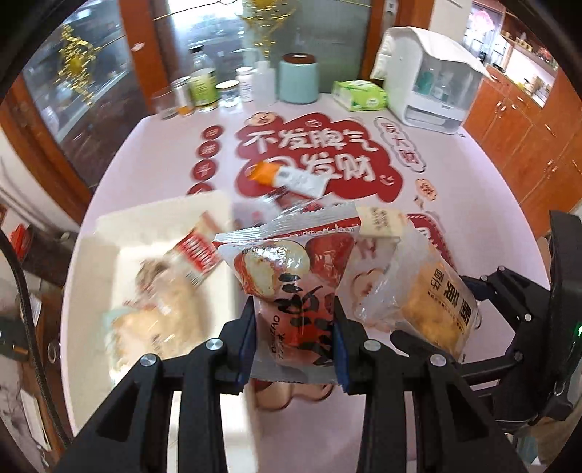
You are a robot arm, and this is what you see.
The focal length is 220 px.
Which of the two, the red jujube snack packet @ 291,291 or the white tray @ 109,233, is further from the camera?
white tray
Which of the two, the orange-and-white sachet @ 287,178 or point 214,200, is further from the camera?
orange-and-white sachet @ 287,178
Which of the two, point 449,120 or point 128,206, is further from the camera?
point 449,120
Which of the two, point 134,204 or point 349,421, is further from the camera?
point 134,204
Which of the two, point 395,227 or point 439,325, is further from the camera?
point 395,227
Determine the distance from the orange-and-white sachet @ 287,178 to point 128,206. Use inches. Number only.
12.5
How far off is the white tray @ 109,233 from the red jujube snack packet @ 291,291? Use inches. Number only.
13.1
